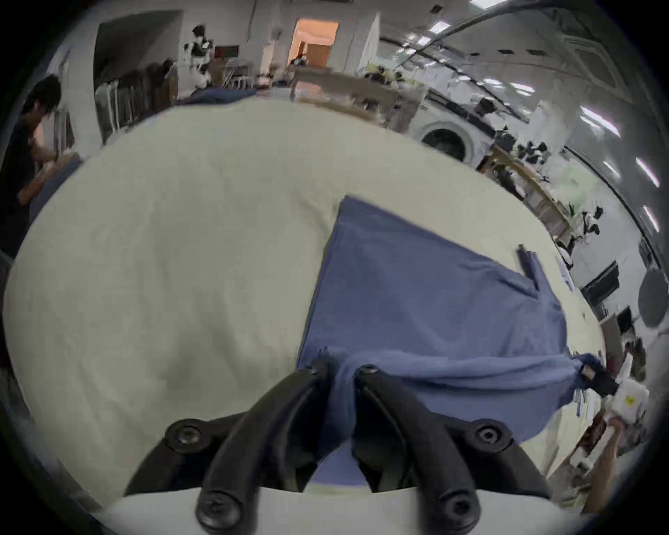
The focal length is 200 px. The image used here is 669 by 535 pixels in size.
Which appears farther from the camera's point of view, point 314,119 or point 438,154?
point 438,154

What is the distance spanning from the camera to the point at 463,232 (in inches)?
12.89

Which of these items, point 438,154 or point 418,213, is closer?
point 418,213

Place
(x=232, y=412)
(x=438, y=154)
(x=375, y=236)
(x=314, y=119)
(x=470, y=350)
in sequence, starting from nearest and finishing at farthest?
(x=232, y=412)
(x=470, y=350)
(x=375, y=236)
(x=314, y=119)
(x=438, y=154)

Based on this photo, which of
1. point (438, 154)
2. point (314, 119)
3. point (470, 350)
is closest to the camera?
point (470, 350)

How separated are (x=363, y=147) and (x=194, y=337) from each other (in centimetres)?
50.1

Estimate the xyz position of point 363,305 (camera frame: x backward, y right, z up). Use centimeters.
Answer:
(-16.8, 2.5, -3.2)

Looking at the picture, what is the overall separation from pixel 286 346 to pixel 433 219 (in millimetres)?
312

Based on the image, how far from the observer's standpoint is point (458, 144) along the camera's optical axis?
1033mm

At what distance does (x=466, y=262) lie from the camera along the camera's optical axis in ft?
0.86

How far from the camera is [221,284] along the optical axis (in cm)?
16.2

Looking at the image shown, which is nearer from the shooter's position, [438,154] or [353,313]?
[353,313]

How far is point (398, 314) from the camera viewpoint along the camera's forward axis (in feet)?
0.56

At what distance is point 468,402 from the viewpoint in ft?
0.44

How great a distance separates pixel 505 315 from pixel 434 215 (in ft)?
0.69

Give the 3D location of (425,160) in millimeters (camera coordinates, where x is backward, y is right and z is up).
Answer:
(-522, 284, 338)

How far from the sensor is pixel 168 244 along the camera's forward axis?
6.48 inches

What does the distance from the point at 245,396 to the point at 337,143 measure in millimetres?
486

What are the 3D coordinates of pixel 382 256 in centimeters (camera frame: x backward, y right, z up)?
(-22.3, 5.4, 1.3)

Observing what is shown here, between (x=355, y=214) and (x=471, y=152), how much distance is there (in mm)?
1425

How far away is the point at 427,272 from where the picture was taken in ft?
0.69

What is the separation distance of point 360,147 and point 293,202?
0.30 m

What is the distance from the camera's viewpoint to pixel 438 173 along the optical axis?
485 millimetres
